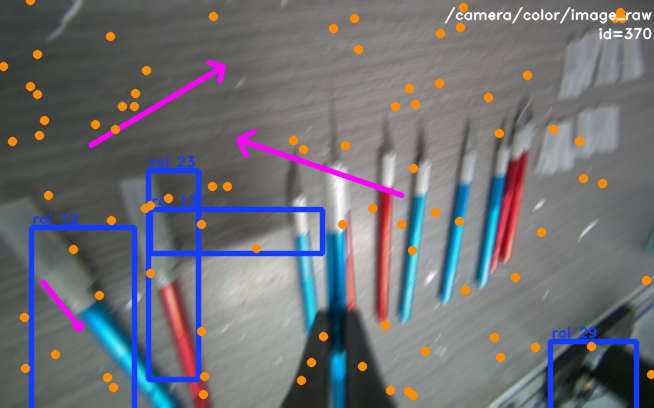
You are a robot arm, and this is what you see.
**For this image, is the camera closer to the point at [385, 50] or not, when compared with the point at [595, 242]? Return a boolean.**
True

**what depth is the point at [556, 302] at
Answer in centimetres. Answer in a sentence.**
The distance from the camera to the point at [556, 302] is 27 cm.

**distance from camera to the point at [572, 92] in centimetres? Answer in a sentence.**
From the viewpoint of this photo, the point at [572, 92] is 19 cm away.

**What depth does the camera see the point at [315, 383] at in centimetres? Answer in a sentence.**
The point at [315, 383] appears at a camera distance of 6 cm.

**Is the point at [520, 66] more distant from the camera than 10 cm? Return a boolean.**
True

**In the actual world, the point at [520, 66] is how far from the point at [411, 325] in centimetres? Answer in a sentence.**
The point at [411, 325] lies at a distance from the point at [520, 66] of about 21 cm.

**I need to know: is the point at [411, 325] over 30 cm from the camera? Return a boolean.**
False

